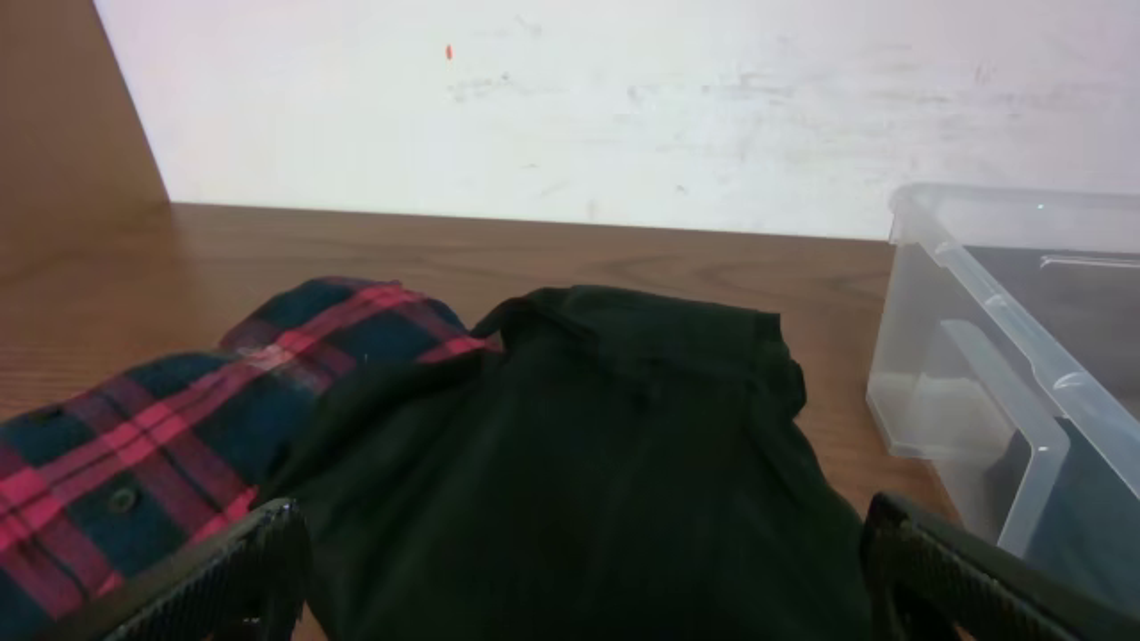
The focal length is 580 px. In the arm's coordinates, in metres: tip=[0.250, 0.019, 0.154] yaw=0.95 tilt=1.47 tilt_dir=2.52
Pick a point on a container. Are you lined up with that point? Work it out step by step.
Container: pixel (1016, 339)
Where the gripper would land, going straight down: below the image
Gap right in the image ~ 0.173 m
Gap up in the image ~ 0.123 m
Image right, in the arm's axes = (cos(yaw), sin(yaw)) = (cos(0.95), sin(0.95)) = (0.582, 0.813)
Image up, in the arm's axes = (-sin(yaw), cos(yaw)) = (-0.813, 0.582)
Move = gap right * image right + gap up * image up = 0.173 * (0.582, 0.813) + 0.123 * (-0.813, 0.582) = (0.001, 0.212) m
New position = tip + move = (0.250, 0.019) + (0.001, 0.212) = (0.251, 0.231) m
Distance to move = sqrt(0.001**2 + 0.212**2) = 0.212 m
Lined up (within 0.02 m)? 0.212 >= 0.02, so no
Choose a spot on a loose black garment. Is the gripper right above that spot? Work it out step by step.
Loose black garment: pixel (588, 465)
Where the gripper would land, going straight down: below the image
Gap right in the image ~ 0.012 m
Gap up in the image ~ 0.133 m
Image right, in the arm's axes = (cos(yaw), sin(yaw)) = (cos(0.95), sin(0.95)) = (0.582, 0.813)
Image up, in the arm's axes = (-sin(yaw), cos(yaw)) = (-0.813, 0.582)
Move = gap right * image right + gap up * image up = 0.012 * (0.582, 0.813) + 0.133 * (-0.813, 0.582) = (-0.101, 0.087) m
New position = tip + move = (0.250, 0.019) + (-0.101, 0.087) = (0.149, 0.106) m
Distance to move = sqrt((-0.101)**2 + 0.087**2) = 0.133 m
Lined up (within 0.02 m)? 0.133 >= 0.02, so no
